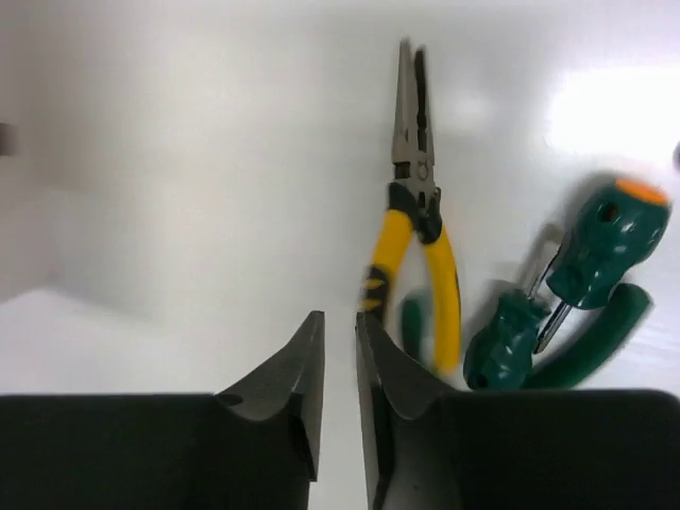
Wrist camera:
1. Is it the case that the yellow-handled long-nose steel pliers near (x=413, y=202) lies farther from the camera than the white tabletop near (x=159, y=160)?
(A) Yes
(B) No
B
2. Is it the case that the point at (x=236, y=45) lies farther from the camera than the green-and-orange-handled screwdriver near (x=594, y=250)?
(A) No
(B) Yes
B
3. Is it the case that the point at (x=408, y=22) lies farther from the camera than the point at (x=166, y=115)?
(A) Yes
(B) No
B
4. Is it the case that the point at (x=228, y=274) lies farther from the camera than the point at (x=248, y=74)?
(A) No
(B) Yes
B
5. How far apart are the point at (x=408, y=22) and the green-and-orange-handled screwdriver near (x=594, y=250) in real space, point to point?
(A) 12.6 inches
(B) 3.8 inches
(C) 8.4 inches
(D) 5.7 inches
D
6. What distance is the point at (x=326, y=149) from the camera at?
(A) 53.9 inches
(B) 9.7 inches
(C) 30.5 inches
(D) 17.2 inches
B
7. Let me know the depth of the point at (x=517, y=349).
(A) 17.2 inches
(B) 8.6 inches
B
